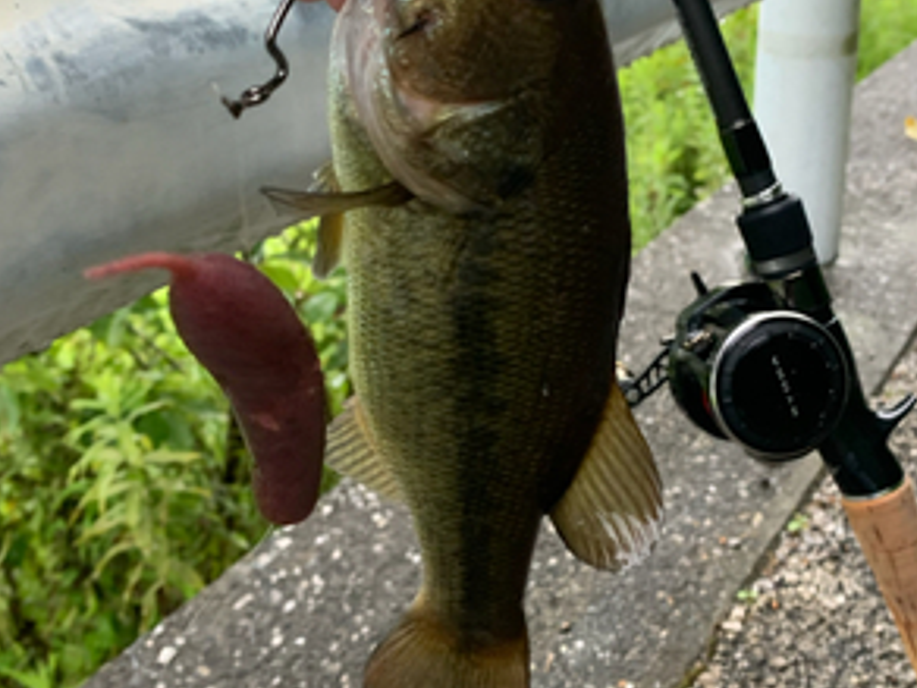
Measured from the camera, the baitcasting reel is 47.8 centimeters away.
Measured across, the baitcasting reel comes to 5.7 centimeters.
